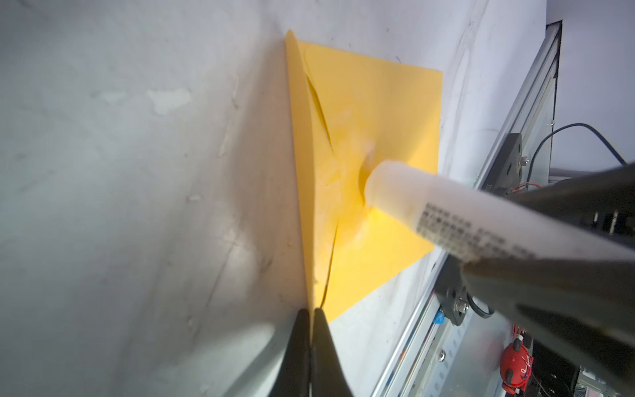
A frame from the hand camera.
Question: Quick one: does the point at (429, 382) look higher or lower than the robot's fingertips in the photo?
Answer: lower

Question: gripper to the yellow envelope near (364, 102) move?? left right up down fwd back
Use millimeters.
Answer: 23 millimeters right, 78 millimeters up, 42 millimeters forward

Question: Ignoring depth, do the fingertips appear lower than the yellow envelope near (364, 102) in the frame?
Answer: yes

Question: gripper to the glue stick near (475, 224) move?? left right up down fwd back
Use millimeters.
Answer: 56 millimeters right, 45 millimeters up, 2 millimeters forward

